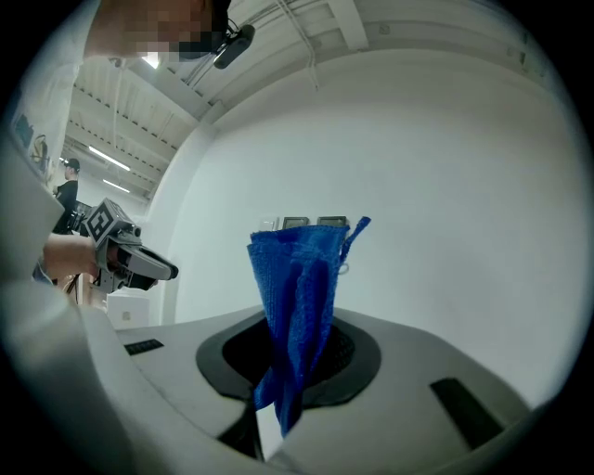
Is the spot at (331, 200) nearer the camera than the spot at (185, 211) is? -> Yep.
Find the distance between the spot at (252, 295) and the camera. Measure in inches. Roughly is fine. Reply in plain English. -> Close to 20 in.
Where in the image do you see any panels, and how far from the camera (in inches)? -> (332, 221), 17 in
